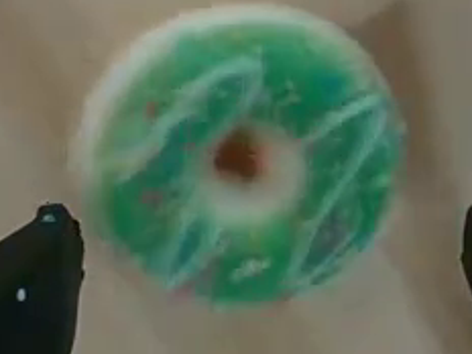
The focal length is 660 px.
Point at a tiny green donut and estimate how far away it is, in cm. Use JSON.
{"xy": [237, 151], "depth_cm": 11.0}
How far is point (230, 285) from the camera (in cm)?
11.6
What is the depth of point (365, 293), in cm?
13.4
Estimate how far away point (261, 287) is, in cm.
11.6
